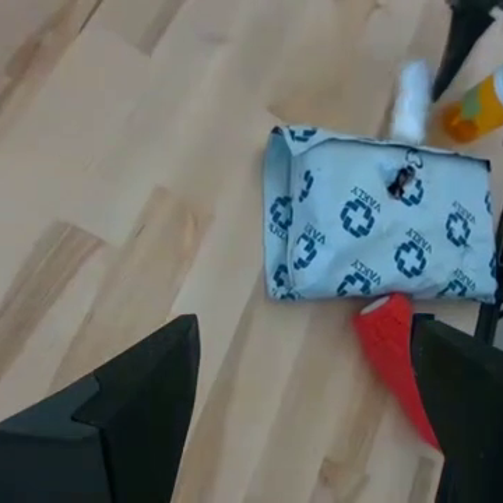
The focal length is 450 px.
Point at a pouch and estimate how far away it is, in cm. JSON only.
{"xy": [382, 222], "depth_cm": 31.6}
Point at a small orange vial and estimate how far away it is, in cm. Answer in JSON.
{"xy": [471, 113], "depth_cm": 40.0}
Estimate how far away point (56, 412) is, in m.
0.061
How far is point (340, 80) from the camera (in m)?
0.389
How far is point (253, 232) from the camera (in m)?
0.332
